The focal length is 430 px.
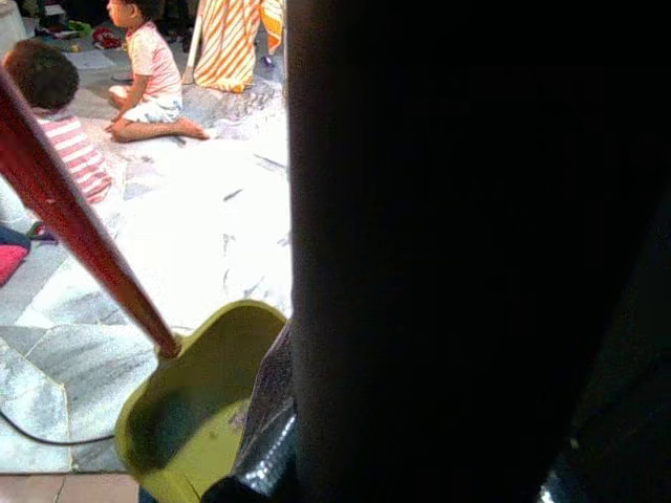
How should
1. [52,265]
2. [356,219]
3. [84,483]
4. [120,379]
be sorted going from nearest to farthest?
[356,219] < [84,483] < [120,379] < [52,265]

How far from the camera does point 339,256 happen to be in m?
0.064

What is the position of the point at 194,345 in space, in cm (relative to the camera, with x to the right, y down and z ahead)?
(-16.6, 11.5, 50.2)

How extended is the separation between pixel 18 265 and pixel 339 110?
1314 mm

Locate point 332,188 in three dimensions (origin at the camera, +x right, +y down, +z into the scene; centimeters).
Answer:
(0.0, -0.9, 6.2)

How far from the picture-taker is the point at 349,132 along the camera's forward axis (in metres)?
0.059

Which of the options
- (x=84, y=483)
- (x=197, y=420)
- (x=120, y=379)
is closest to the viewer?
(x=197, y=420)

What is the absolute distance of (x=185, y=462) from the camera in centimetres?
56.3

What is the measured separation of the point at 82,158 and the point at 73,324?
537 millimetres

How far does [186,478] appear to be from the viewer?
0.557 m

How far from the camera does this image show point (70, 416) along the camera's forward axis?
2.760 ft

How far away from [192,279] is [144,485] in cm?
71.7

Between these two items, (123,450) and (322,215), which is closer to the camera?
(322,215)

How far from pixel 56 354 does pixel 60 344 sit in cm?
2.8

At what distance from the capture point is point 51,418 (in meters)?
0.834

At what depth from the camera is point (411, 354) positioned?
0.208 ft

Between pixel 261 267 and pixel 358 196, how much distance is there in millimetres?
1169

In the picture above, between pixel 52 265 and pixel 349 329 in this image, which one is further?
pixel 52 265

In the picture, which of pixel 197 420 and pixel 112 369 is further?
pixel 112 369

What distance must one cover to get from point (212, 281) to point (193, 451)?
621mm

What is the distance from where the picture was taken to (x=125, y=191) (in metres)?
1.406

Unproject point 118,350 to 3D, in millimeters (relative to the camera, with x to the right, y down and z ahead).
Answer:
(-486, 230, 957)

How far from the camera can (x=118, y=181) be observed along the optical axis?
56.79 inches
